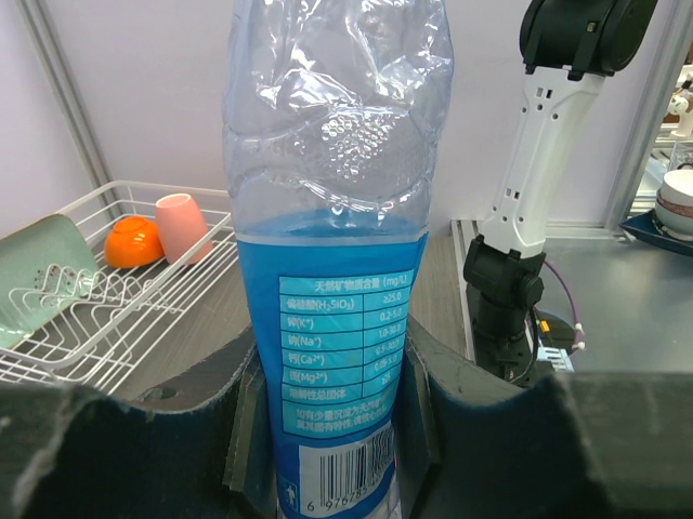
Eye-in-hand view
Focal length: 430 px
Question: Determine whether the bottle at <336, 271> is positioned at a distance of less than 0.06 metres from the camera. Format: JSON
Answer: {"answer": false}

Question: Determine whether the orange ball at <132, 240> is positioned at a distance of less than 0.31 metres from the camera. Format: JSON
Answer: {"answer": false}

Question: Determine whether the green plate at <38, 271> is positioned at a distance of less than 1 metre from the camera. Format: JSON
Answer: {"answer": true}

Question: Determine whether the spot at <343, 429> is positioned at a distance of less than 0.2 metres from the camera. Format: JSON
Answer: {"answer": true}

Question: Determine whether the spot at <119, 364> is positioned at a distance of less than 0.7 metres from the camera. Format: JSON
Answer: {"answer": true}

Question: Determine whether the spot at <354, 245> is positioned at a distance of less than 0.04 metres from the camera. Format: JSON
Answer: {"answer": false}

